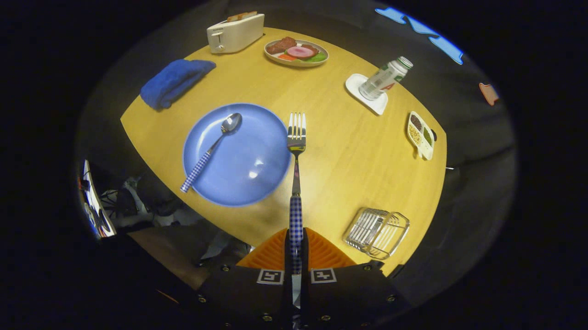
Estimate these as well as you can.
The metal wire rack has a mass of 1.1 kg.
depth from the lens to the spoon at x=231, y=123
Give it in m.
0.249 metres

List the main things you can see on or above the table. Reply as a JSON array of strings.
["blue plate", "spoon", "fork", "folded blue cloth", "white toaster", "oval plate with food", "can on a white dish", "white divided dish", "metal wire rack"]

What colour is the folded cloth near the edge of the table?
Dark blue

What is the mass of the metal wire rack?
The metal wire rack has a mass of 1.1 kg.

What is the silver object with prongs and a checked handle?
It is a fork.

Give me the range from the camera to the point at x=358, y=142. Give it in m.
0.312 metres

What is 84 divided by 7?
12

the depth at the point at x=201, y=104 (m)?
0.271 metres

